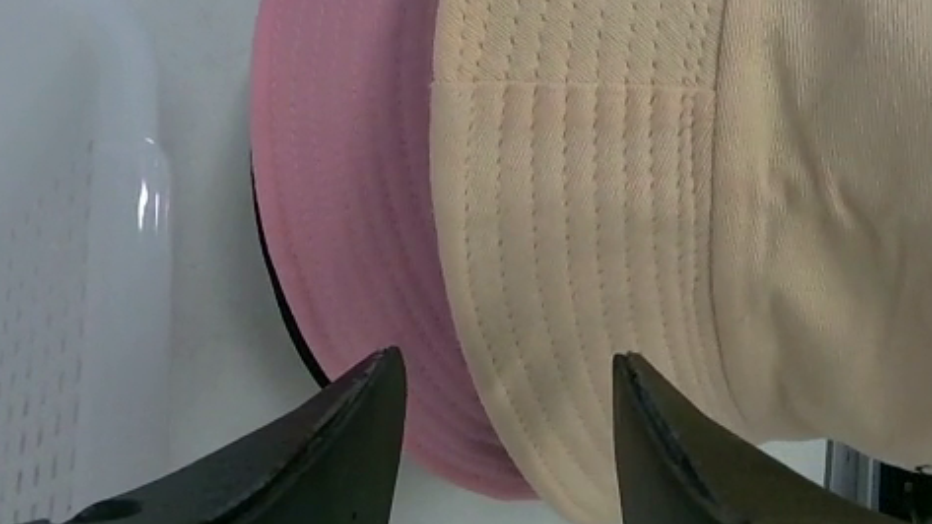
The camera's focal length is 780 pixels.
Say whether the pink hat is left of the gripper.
yes

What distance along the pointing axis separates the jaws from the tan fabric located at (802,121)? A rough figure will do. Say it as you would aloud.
four centimetres

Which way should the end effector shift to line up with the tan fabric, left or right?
right

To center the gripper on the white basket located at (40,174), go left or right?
left

